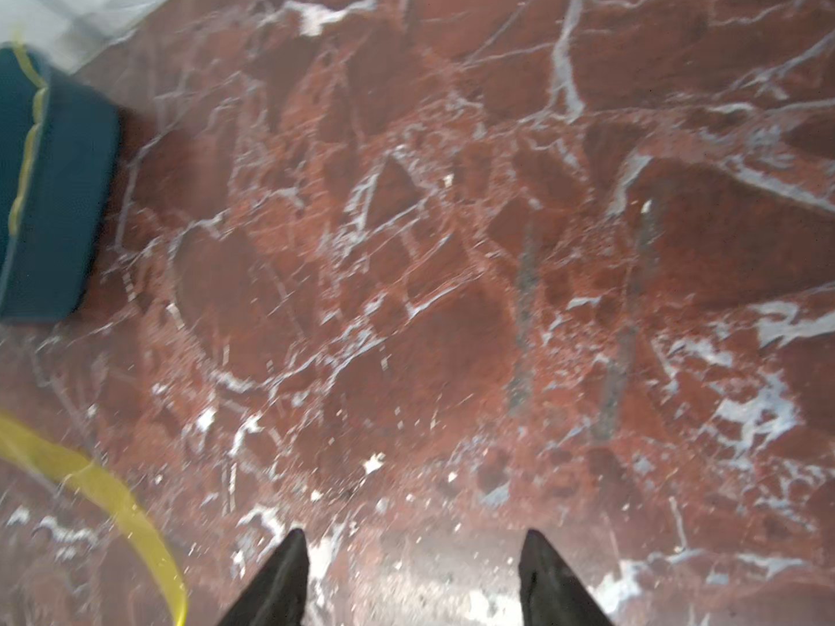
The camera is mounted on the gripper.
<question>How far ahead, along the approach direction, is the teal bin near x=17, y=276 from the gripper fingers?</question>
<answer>approximately 27.2 cm</answer>
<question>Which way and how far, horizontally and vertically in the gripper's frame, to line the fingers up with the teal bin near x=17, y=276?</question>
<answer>left 34.7 cm; down 3.4 cm</answer>
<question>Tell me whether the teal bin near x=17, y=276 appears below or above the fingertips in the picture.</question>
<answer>above</answer>
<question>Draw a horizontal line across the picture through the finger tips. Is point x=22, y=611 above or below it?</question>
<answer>below</answer>
